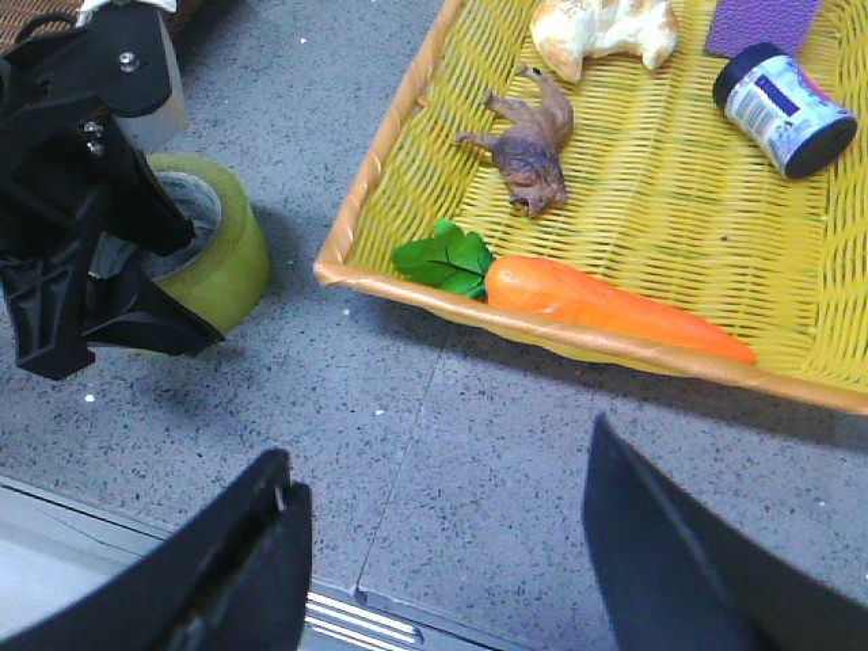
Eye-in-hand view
Locate the tape relative to the gripper fingertips. Express the answer as x, y, z in cm on the camera axes x right, y down, z forward.
Answer:
[-11.5, -4.9, 24.0]
Taking the camera as the origin, where is the croissant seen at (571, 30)? Express it as x, y, z in cm along x right, y down, z forward.
Answer:
[9.4, -18.5, 44.6]
